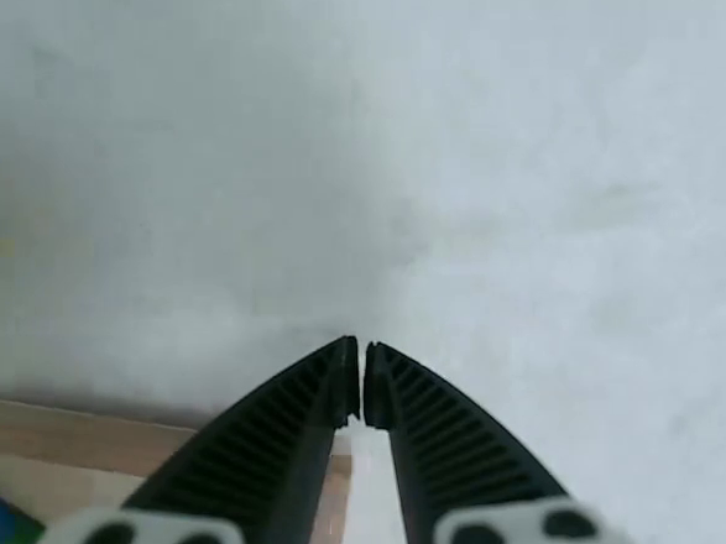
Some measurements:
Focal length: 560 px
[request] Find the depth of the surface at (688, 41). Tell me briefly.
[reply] Estimated at 12 centimeters.
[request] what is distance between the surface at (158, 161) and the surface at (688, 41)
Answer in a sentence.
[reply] It comes to 12 centimeters.
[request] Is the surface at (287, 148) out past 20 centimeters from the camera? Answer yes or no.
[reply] no
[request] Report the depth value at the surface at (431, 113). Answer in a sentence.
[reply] I'd estimate 13 centimeters.
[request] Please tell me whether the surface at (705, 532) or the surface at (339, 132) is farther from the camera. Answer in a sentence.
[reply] My answer is the surface at (705, 532).
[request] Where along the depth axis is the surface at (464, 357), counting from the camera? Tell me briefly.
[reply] About 15 centimeters from the camera.
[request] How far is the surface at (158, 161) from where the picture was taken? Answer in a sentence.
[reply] The surface at (158, 161) sits about 14 centimeters away.
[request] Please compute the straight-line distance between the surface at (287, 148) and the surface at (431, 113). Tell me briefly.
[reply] ~3 centimeters
